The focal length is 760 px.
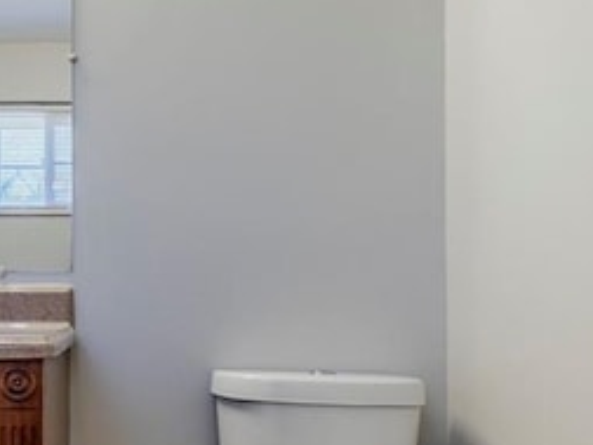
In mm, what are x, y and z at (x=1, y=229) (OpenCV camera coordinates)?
(-607, 12, 1498)

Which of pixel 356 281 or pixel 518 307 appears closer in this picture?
pixel 518 307

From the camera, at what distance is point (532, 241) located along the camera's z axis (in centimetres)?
131

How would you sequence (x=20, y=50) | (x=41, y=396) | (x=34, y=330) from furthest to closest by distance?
1. (x=20, y=50)
2. (x=34, y=330)
3. (x=41, y=396)

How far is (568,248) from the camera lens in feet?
3.96

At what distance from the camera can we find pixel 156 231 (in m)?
1.55

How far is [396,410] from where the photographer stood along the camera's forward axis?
1.41 m

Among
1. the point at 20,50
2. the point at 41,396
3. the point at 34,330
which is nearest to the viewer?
the point at 41,396

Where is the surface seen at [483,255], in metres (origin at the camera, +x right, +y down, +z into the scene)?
(0.33, 0.07, 1.49)

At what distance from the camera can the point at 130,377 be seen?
151 centimetres

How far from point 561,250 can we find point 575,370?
0.18 m

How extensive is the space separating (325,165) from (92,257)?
514mm

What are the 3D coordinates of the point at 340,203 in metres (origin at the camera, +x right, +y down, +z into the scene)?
(0.08, -0.03, 1.62)

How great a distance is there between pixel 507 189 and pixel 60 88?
874mm

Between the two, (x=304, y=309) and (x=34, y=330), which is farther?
(x=304, y=309)

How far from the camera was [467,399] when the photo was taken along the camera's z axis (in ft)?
5.09

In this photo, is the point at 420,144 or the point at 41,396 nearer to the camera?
the point at 41,396

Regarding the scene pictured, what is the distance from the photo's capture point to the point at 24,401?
38.5 inches

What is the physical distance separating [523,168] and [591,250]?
0.80ft

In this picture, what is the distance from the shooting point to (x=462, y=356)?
5.16 ft

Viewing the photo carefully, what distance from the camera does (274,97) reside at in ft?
5.32

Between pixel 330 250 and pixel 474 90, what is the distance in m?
0.40

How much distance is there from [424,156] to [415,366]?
1.41ft
